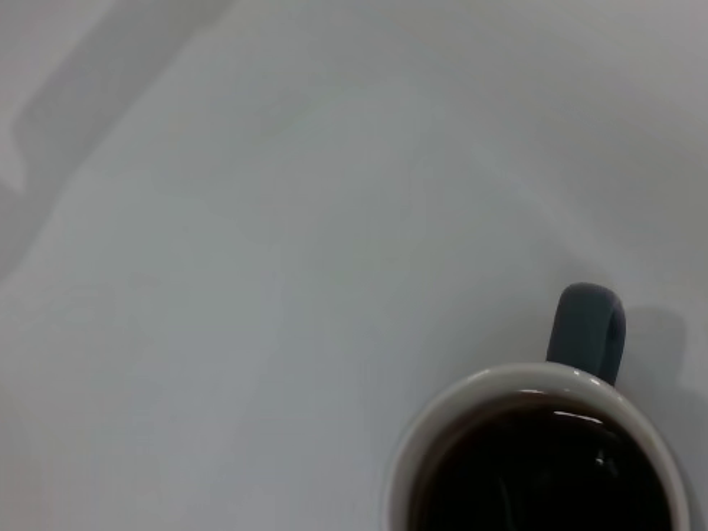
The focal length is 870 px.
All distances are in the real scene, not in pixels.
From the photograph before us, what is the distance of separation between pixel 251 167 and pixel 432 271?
10.5 centimetres

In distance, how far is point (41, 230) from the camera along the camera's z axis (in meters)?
0.426

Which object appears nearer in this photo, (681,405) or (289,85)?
(681,405)

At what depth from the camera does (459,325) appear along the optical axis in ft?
1.130

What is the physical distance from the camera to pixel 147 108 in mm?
437

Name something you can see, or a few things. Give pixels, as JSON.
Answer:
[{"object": "cup", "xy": [583, 336]}]

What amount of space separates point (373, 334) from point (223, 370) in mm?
66

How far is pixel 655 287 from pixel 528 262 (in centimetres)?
4.8

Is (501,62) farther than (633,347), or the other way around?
(501,62)

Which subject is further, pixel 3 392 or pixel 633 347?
pixel 3 392

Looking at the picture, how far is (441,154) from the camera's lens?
37.7cm

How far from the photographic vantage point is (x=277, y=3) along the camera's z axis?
439mm

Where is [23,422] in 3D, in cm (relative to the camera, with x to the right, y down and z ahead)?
(-14.4, 6.8, 38.7)

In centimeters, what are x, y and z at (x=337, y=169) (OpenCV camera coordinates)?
(-0.7, -4.3, 39.0)

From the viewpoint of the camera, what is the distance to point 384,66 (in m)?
0.404

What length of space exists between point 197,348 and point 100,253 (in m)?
0.075

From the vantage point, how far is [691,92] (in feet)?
1.160

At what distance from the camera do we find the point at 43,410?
386 mm
